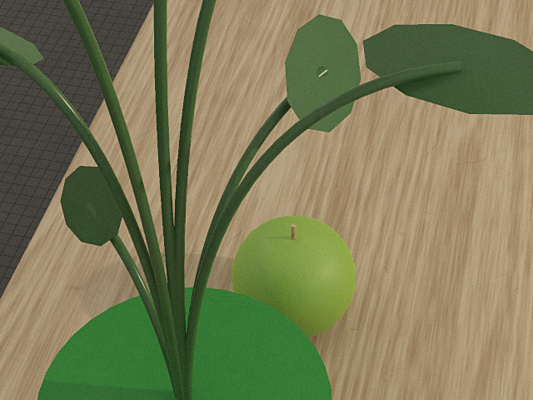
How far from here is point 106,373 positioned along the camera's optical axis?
468mm

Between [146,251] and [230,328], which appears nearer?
[146,251]

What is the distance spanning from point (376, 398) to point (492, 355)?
0.072 m

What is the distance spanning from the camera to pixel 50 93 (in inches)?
13.97

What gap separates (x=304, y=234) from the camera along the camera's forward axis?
587 mm

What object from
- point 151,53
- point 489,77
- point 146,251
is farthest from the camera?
point 151,53

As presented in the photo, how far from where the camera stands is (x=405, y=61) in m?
0.351

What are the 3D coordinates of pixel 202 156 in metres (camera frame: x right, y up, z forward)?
(-0.042, 0.029, 0.722)

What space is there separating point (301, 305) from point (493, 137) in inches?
8.84

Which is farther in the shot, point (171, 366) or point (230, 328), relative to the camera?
point (230, 328)

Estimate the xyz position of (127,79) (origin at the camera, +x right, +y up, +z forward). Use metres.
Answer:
(-0.098, 0.085, 0.779)

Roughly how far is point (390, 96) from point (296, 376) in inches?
13.31

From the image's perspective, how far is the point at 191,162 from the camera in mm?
719

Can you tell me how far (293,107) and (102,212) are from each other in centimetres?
9.5

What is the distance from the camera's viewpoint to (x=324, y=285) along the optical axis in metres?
0.577

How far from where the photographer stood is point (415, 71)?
1.122ft

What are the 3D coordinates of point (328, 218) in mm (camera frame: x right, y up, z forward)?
(38, -12, 681)

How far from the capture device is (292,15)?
2.717 feet

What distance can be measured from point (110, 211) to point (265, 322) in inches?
3.83

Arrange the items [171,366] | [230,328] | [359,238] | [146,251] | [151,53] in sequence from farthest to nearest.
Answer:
[151,53]
[359,238]
[230,328]
[171,366]
[146,251]

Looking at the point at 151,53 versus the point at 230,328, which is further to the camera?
the point at 151,53

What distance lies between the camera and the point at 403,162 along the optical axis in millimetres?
715

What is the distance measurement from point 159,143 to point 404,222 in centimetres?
34.3
